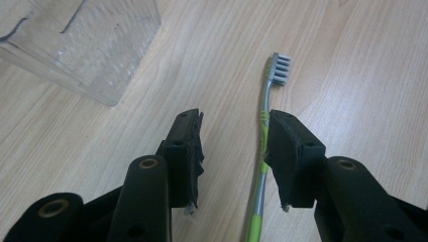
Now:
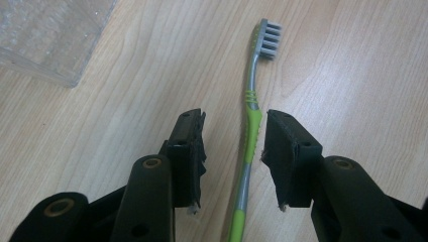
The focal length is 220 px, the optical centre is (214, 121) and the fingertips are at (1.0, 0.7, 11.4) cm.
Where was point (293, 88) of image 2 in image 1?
[301, 109]
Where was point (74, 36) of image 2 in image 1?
[116, 66]
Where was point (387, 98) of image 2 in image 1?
[384, 119]
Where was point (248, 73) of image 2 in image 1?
[263, 96]
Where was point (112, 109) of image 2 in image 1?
[145, 125]
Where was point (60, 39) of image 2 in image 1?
[104, 68]
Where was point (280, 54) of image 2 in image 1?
[289, 82]
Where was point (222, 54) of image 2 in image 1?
[240, 81]
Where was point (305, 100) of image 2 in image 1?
[312, 120]
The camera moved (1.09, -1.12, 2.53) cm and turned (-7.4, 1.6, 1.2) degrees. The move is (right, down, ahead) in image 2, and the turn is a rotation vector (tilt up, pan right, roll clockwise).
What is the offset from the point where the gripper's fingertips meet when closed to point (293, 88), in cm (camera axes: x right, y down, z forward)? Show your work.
Same point in image 1: (301, 109)
Lens distortion: small
Corrected for the turn = (301, 109) rotated by (7.4, -1.6, -1.2) degrees = (295, 79)
Parallax in y = 79 - 88 = -9 px, too small to triangulate
Depth: about 16.4 cm
Right of the camera = (x - centre x) * depth / focal length = (293 - 214) * 16.4 / 220 = 5.9 cm
Down from the camera = (y - centre y) * depth / focal length = (88 - 121) * 16.4 / 220 = -2.5 cm
From the fingertips = (right, down, depth) - fingertips = (5.9, -2.5, 16.4) - (1.0, 0.7, 11.4) = (4.9, -3.2, 5.0) cm
If I closed now, would that point be between the fingertips? no
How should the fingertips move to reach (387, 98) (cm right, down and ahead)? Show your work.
Same point in image 1: (384, 119)
Lens distortion: small
Corrected for the turn = (384, 119) rotated by (7.4, -1.6, -1.2) degrees = (376, 87)
Parallax in x = 376 - 387 = -11 px
Pixels from centre = 376 - 214 = 162 px
Depth = (focal length * move right - pixels from centre * move ahead) / parallax = (220 * 1.09 - 162 * 2.53) / (-11) = (239.8 - 409.86) / (-11) = -170.06 / (-11) = 15.5 cm
Right of the camera = (x - centre x) * depth / focal length = (387 - 214) * 15.5 / 220 = 12.2 cm
Down from the camera = (y - centre y) * depth / focal length = (98 - 121) * 15.5 / 220 = -1.6 cm
From the fingertips = (right, down, depth) - fingertips = (12.2, -1.6, 15.5) - (1.0, 0.7, 11.4) = (11.2, -2.3, 4.1) cm
If I closed now, would that point be between the fingertips? no
